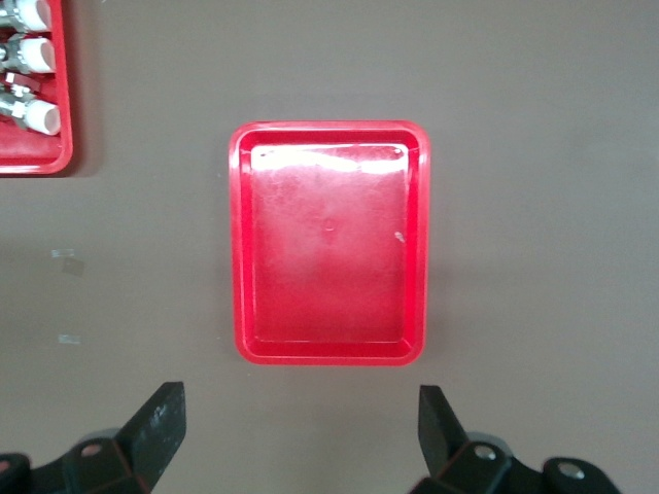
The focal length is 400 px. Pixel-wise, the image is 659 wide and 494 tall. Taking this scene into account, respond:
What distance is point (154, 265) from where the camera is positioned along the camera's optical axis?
58.2 cm

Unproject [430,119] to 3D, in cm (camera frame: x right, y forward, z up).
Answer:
(13.6, 54.6, 17.7)

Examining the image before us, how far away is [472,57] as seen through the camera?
0.535m

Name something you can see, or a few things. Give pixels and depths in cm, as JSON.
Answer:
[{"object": "tray", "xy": [330, 258], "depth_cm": 57.2}]

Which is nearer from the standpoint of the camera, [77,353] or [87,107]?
[87,107]

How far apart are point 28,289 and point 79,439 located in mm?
247

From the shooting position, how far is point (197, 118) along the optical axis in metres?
0.556

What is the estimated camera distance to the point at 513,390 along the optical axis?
58.7 cm

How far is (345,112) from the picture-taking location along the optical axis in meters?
0.549

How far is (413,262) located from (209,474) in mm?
456

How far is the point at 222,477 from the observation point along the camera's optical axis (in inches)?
24.29

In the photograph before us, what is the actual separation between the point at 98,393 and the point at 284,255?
363 mm

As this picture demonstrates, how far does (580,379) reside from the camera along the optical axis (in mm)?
581

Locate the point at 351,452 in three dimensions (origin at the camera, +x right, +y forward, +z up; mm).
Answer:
(30, 606, -312)

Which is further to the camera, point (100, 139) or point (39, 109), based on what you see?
point (100, 139)

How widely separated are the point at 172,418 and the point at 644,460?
2.421ft

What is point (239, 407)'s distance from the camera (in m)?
0.603
